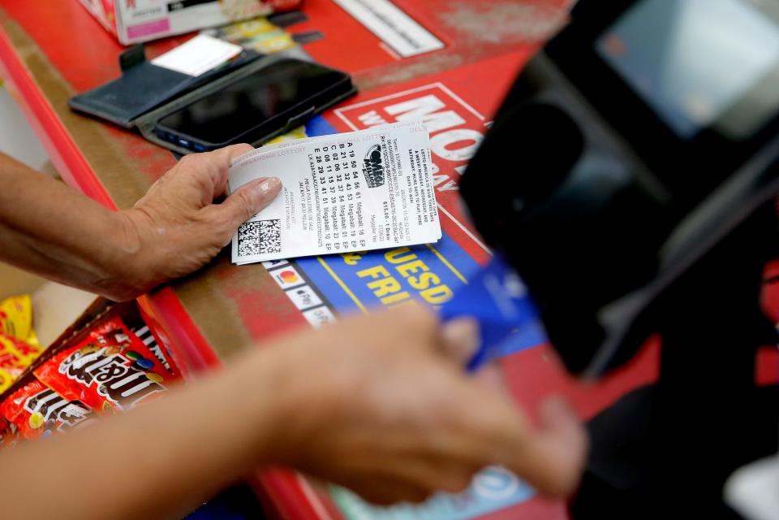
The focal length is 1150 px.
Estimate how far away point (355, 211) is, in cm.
92.6
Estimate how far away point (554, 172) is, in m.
0.64
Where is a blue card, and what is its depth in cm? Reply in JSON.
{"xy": [497, 312], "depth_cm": 63.7}
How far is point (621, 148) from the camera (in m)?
0.61
